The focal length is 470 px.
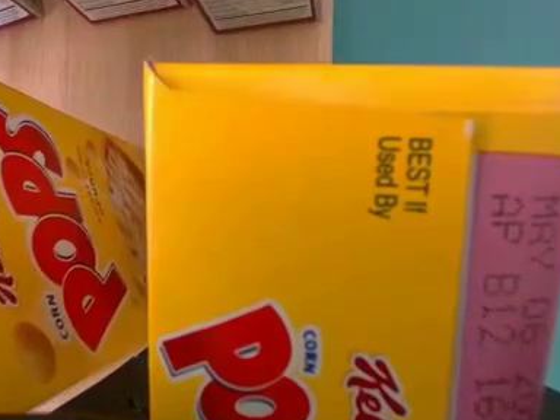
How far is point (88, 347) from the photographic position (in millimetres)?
103

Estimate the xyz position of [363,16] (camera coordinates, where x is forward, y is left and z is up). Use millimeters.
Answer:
(221, -38, 87)

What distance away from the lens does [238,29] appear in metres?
0.183

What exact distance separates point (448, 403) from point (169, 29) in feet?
0.573

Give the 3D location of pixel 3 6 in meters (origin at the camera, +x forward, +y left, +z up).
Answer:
(0.182, 0.108, 0.080)

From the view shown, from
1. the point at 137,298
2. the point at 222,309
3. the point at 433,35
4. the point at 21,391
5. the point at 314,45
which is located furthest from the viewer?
the point at 433,35

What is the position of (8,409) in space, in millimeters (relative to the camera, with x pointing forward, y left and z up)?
(74, 45, -33)

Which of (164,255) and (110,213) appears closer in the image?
(164,255)

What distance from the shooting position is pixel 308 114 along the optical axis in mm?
51

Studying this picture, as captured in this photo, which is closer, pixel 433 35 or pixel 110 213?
pixel 110 213

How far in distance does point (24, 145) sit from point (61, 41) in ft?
0.340

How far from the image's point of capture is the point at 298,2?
167 mm

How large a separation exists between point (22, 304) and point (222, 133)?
6.3 cm

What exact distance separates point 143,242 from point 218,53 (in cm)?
8.0

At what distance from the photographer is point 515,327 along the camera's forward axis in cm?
5.2

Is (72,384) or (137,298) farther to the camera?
(137,298)

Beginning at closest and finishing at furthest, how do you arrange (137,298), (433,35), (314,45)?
1. (137,298)
2. (314,45)
3. (433,35)

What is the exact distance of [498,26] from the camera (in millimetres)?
214

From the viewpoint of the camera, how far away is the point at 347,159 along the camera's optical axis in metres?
0.050

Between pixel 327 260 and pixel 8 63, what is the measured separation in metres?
0.200

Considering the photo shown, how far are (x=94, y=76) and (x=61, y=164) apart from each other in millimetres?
81

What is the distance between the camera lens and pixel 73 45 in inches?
7.58

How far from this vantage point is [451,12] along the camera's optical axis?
8.53 inches
